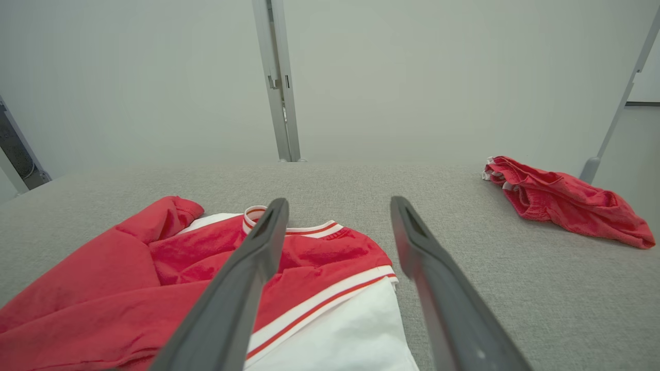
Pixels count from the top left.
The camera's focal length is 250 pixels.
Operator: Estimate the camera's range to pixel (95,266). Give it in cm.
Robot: 21.1 cm
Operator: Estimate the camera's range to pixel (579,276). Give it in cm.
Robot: 23.8 cm
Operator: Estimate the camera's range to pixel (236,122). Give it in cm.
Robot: 81.7 cm
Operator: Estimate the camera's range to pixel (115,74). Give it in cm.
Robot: 77.5 cm
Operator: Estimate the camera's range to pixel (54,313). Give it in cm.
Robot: 19.1 cm
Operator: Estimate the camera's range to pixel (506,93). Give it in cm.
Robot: 70.6 cm
